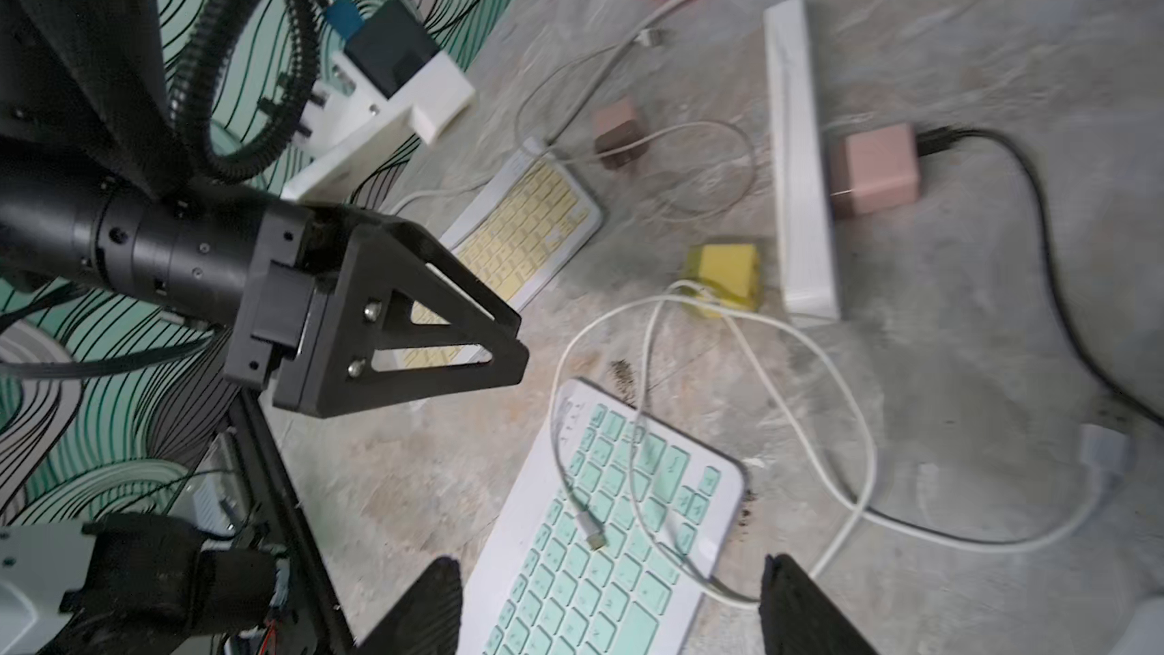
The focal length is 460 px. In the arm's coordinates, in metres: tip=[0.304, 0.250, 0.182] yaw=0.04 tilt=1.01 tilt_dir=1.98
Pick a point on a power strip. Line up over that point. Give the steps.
Power strip: pixel (805, 242)
Spot straight below the gripper: (781, 568)
Gap right in the picture: about 0.041 m
Gap up in the picture: about 0.156 m
Picture right, in the arm's axes = (cos(yaw), sin(yaw)) = (cos(0.04), sin(0.04)) = (0.999, 0.040)
Picture up, in the arm's axes = (-sin(yaw), cos(yaw)) = (-0.040, 0.999)
Move = gap right * picture right + gap up * picture up = 0.041 * (0.999, 0.040) + 0.156 * (-0.040, 0.999) = (0.035, 0.157) m
Target = tip + move = (0.304, 0.250) + (0.035, 0.157) = (0.339, 0.407) m
Length of the move = sqrt(0.035^2 + 0.157^2) = 0.161 m
Already lined up (within 0.02 m)? 0.161 >= 0.02, so no
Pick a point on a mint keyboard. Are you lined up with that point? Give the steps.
Mint keyboard: pixel (591, 606)
Spot straight below the gripper: (781, 568)
Gap right in the picture: about -0.113 m
Gap up in the picture: about -0.022 m
Picture right, in the arm's axes = (cos(yaw), sin(yaw)) = (cos(0.04), sin(0.04)) = (0.999, 0.040)
Picture up, in the arm's axes = (-sin(yaw), cos(yaw)) = (-0.040, 0.999)
Move = gap right * picture right + gap up * picture up = -0.113 * (0.999, 0.040) + (-0.022) * (-0.040, 0.999) = (-0.112, -0.026) m
Target = tip + move = (0.304, 0.250) + (-0.112, -0.026) = (0.192, 0.224) m
Length of the move = sqrt((-0.112)^2 + (-0.026)^2) = 0.115 m
Lined up (within 0.02 m)? 0.115 >= 0.02, so no
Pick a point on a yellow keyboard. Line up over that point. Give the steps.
Yellow keyboard: pixel (536, 214)
Spot straight below the gripper: (781, 568)
Gap right in the picture: about -0.175 m
Gap up in the picture: about 0.271 m
Picture right, in the arm's axes = (cos(yaw), sin(yaw)) = (cos(0.04), sin(0.04)) = (0.999, 0.040)
Picture up, in the arm's axes = (-sin(yaw), cos(yaw)) = (-0.040, 0.999)
Move = gap right * picture right + gap up * picture up = -0.175 * (0.999, 0.040) + 0.271 * (-0.040, 0.999) = (-0.186, 0.264) m
Target = tip + move = (0.304, 0.250) + (-0.186, 0.264) = (0.118, 0.514) m
Length of the move = sqrt((-0.186)^2 + 0.264^2) = 0.323 m
Already lined up (within 0.02 m)? 0.323 >= 0.02, so no
